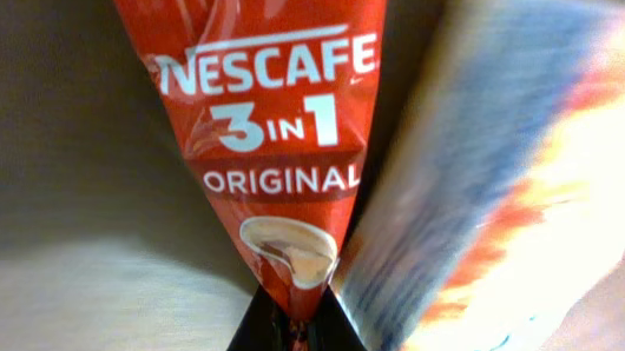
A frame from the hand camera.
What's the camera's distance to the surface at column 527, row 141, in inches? It's about 3.9 inches away.
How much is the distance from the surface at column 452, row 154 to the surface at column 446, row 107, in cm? About 1.2 centimeters.
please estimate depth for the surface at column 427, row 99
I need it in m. Depth: 0.092 meters.
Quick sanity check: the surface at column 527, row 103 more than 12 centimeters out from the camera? No.
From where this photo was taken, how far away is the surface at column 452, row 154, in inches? Approximately 3.9 inches.
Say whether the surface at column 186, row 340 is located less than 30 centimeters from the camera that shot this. Yes.
